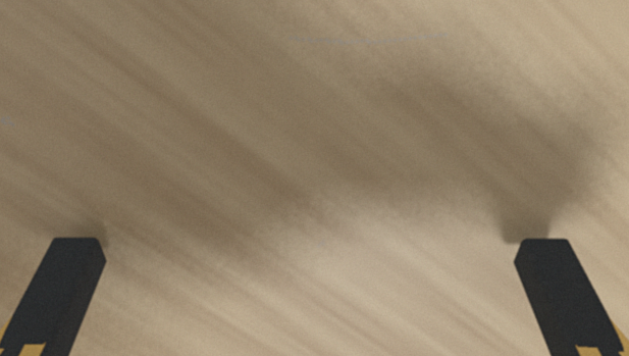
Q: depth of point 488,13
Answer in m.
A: 0.094 meters
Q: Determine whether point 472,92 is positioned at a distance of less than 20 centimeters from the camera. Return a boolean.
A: true
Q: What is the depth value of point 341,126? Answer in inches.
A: 4.0 inches
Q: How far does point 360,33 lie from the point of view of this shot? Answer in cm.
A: 9.5 centimeters
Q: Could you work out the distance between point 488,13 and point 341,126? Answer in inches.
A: 1.3 inches
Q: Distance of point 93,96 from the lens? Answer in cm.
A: 9.8 centimeters
